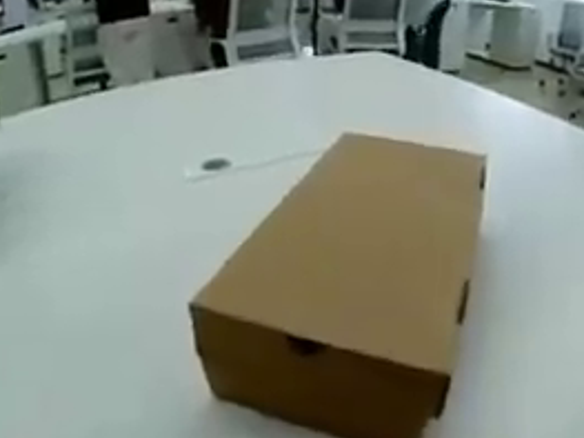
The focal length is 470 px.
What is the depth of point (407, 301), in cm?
27.5
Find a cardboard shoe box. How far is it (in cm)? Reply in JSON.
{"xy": [329, 319], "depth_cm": 26.1}
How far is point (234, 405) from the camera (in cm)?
31.3
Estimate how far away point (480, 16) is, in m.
4.411
